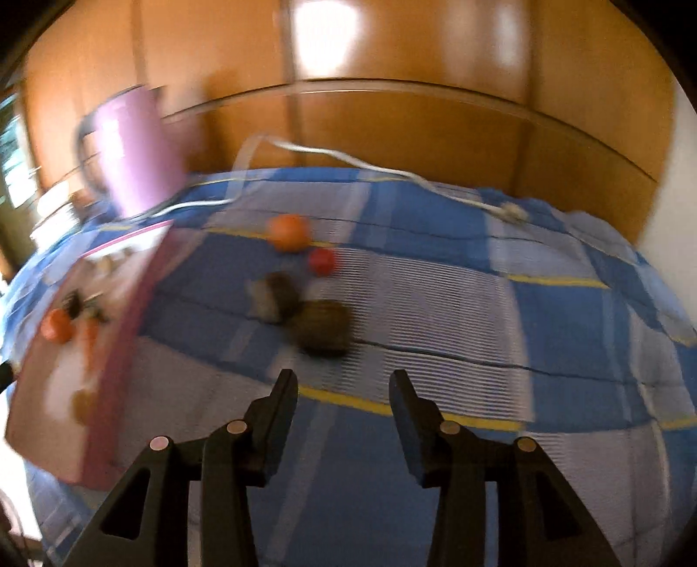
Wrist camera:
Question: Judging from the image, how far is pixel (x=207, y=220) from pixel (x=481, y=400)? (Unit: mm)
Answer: about 370mm

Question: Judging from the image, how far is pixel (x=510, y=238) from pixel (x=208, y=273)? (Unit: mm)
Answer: about 325mm

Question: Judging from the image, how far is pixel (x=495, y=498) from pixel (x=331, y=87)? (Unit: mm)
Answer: about 531mm

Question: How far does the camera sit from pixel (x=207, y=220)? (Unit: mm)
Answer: about 320mm

